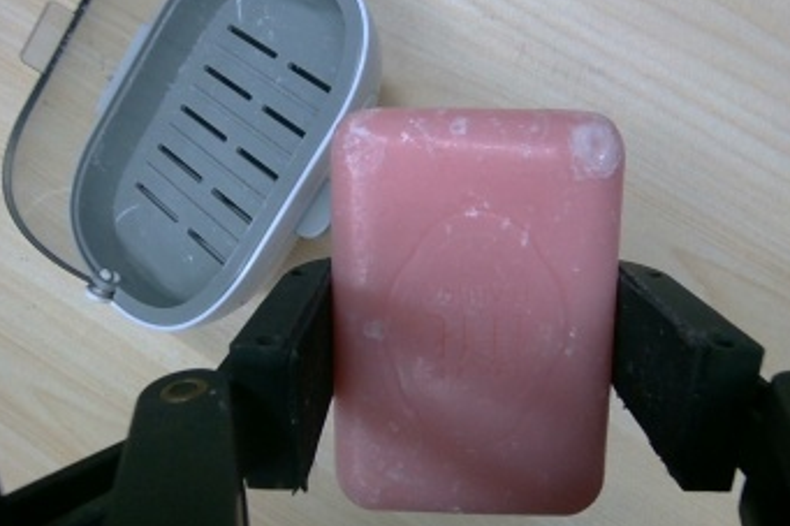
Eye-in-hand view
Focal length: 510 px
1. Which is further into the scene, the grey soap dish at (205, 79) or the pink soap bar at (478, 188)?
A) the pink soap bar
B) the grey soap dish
B) the grey soap dish
